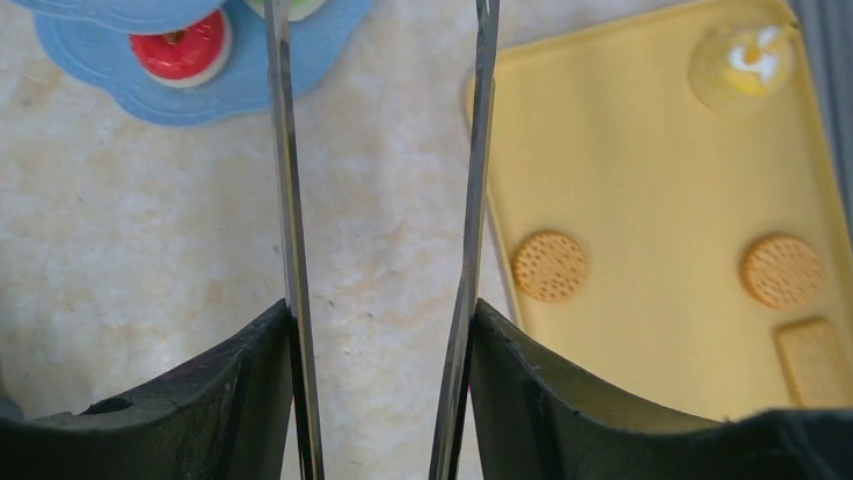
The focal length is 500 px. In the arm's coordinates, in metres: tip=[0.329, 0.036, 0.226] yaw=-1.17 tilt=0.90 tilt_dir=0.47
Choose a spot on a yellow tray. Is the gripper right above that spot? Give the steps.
Yellow tray: at (666, 180)
Spot straight below the gripper: (413, 274)
Error right in the picture ~ 0.175 m
Error up in the picture ~ 0.066 m
Picture right, in the arm's axes = (cos(yaw), sin(yaw)) = (cos(-1.17), sin(-1.17)) = (0.390, -0.921)
Picture up, in the arm's axes = (-sin(yaw), cos(yaw)) = (0.921, 0.390)
Move = error right * picture right + error up * picture up = 0.175 * (0.390, -0.921) + 0.066 * (0.921, 0.390) = (0.129, -0.135) m
New position = tip + move = (0.329, 0.036) + (0.129, -0.135) = (0.458, -0.099) m
Distance to move = sqrt(0.129**2 + (-0.135)**2) = 0.187 m
Lined up (within 0.02 m)? 0.187 >= 0.02, so no
